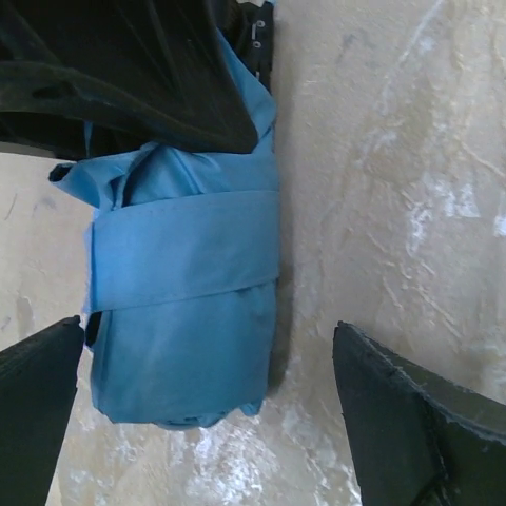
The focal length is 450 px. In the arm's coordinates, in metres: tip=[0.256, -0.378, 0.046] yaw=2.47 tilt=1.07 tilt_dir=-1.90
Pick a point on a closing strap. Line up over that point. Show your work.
Closing strap: at (183, 248)
Spot straight below the gripper: (208, 331)
Gap right in the picture ≈ 0.000 m
Gap up in the picture ≈ 0.026 m
Picture right, in the arm's axes = (cos(yaw), sin(yaw)) = (cos(2.47), sin(2.47)) = (-0.783, 0.622)
Picture up, in the arm's axes = (-sin(yaw), cos(yaw)) = (-0.622, -0.783)
Move = gap right × picture right + gap up × picture up = 0.000 × (-0.783, 0.622) + 0.026 × (-0.622, -0.783) = (-0.016, -0.020) m
New position = tip + move = (0.256, -0.378) + (-0.016, -0.020) = (0.240, -0.398) m
Length of the move = √((-0.016)² + (-0.020)²) = 0.026 m
Already lined up (within 0.02 m)? 0.026 ≥ 0.02, so no
